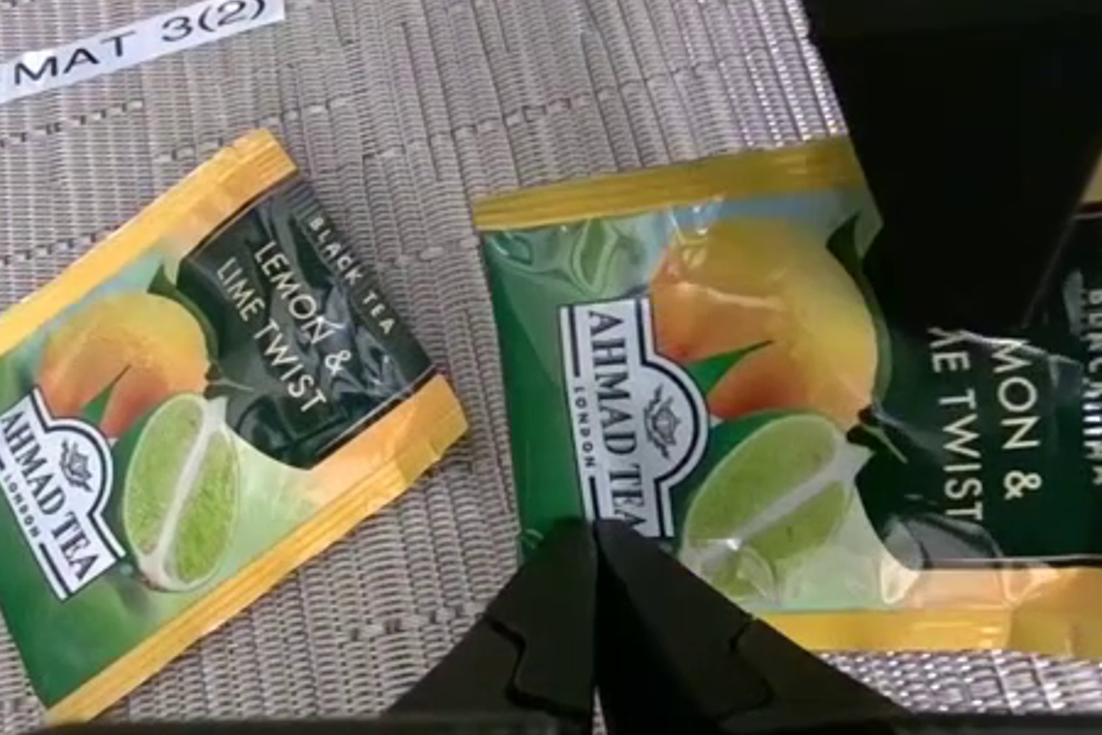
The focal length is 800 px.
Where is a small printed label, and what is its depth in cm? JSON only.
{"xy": [635, 400], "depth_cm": 9.7}
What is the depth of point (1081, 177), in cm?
7.2
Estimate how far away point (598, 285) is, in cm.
9.7
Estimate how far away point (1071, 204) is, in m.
0.075
